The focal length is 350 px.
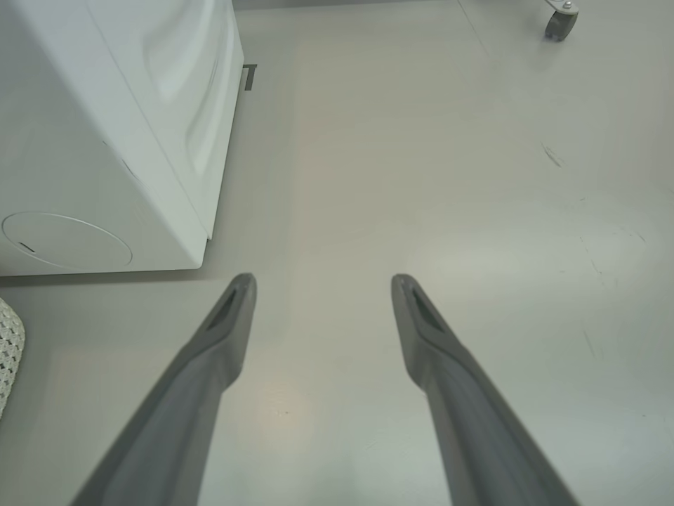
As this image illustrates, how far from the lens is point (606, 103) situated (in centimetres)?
58.3

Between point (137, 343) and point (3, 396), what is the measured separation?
13.4cm

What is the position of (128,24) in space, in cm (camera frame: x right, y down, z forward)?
(-15.0, -16.5, 24.3)

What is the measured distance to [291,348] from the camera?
346 millimetres

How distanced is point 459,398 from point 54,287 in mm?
472

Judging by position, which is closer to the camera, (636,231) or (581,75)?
(636,231)

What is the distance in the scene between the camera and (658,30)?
2.385 feet

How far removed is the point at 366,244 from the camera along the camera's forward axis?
1.382 feet

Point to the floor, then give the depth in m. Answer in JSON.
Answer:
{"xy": [492, 211], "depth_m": 0.454}

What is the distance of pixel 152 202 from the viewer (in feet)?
0.894

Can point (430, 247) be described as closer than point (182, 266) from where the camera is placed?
No

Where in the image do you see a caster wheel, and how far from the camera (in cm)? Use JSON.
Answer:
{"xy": [559, 20], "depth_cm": 66.1}

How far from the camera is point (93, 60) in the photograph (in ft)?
0.663

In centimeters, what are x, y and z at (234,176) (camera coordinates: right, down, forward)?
(-14.6, -10.9, 48.2)

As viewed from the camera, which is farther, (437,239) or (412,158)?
(412,158)

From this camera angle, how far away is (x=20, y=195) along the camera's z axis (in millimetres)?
246

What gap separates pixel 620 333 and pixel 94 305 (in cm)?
56.9

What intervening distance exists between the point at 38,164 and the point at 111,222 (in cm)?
6.9

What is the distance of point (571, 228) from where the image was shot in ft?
1.449

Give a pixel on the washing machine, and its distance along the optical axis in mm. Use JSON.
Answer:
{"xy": [71, 127], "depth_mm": 205}
